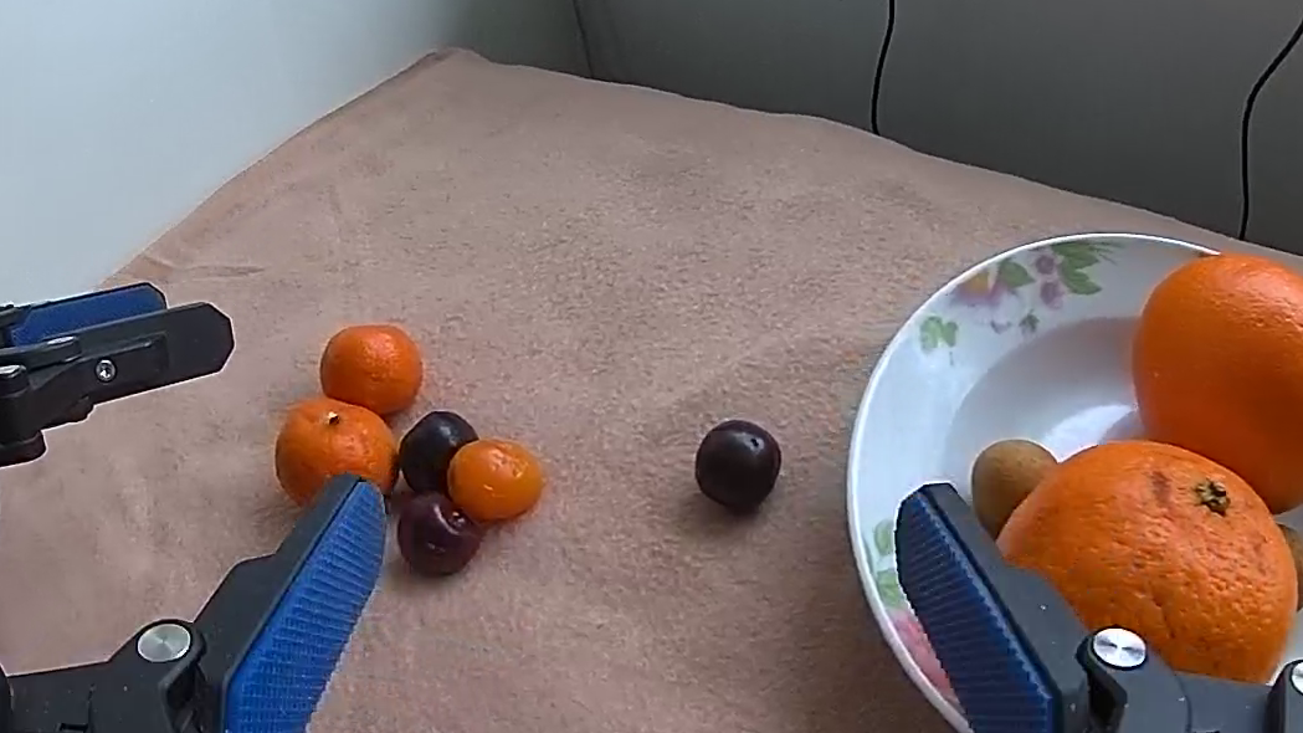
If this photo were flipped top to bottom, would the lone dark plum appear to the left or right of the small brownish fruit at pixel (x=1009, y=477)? Left.
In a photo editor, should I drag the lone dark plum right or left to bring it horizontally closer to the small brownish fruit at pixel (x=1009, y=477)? Right.
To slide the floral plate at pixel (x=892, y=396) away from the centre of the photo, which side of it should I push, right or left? Left.
